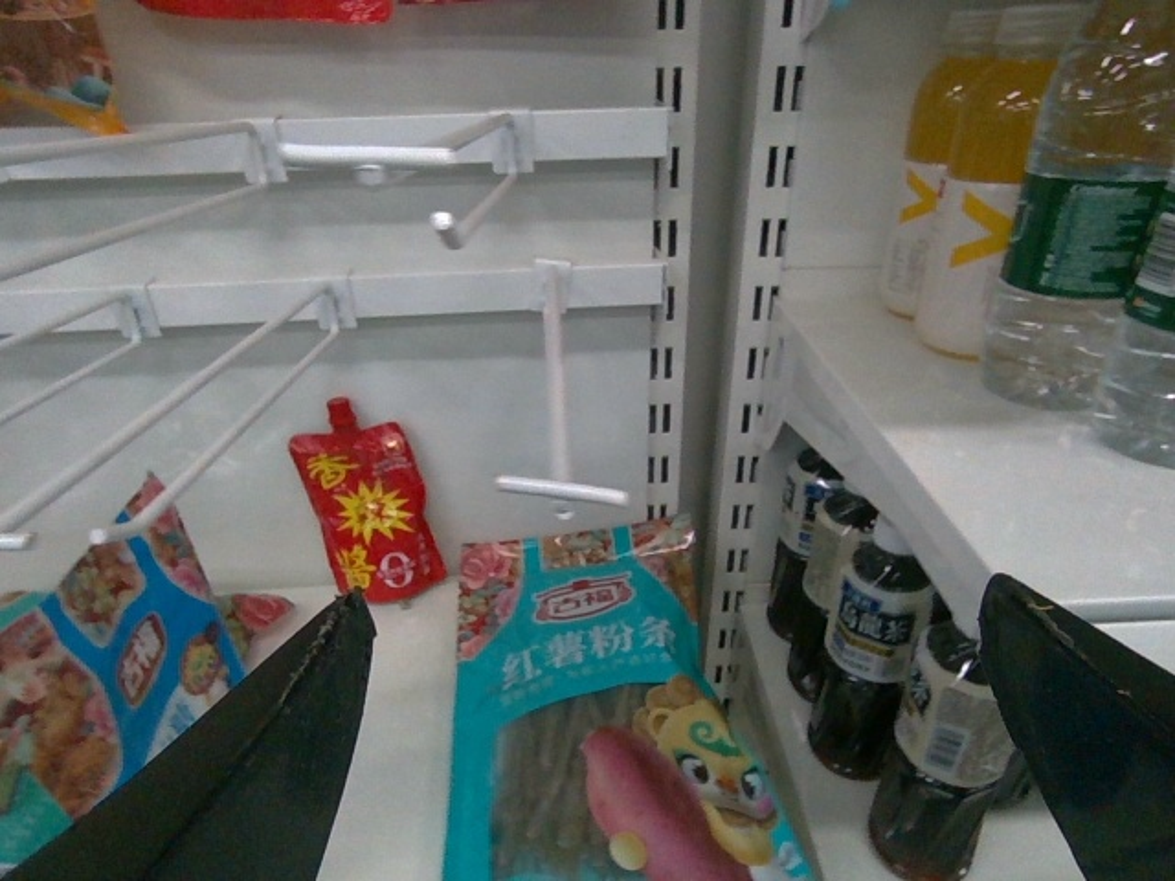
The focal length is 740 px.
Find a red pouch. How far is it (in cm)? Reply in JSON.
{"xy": [360, 476], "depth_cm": 58.2}
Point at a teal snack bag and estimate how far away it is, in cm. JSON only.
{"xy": [601, 766], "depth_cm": 42.2}
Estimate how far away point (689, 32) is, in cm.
46.6
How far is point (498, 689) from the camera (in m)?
0.505
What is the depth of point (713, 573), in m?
0.703
